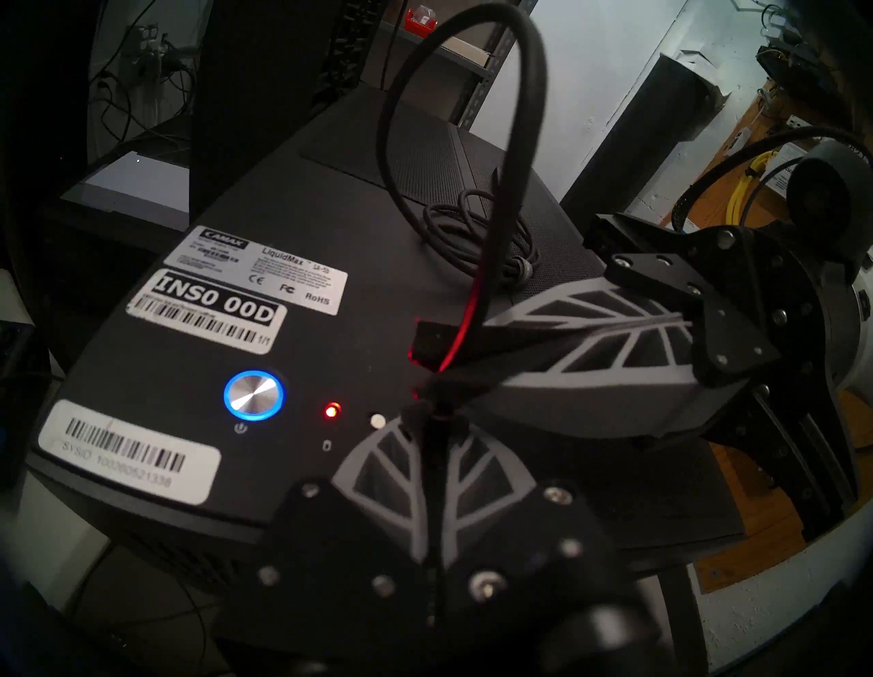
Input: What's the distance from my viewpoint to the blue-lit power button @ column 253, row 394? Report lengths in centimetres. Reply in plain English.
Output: From the lens, the blue-lit power button @ column 253, row 394 is about 9.8 centimetres away.
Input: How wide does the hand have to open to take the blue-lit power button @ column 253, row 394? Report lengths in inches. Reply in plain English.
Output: The span of the blue-lit power button @ column 253, row 394 from edge to edge is 0.7 inches.
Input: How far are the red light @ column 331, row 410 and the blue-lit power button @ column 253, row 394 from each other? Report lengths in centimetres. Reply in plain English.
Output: A straight line from the red light @ column 331, row 410 to the blue-lit power button @ column 253, row 394 would be 2.5 centimetres long.
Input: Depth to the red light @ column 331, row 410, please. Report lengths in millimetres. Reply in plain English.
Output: The camera sees the red light @ column 331, row 410 at a depth of 107 millimetres.
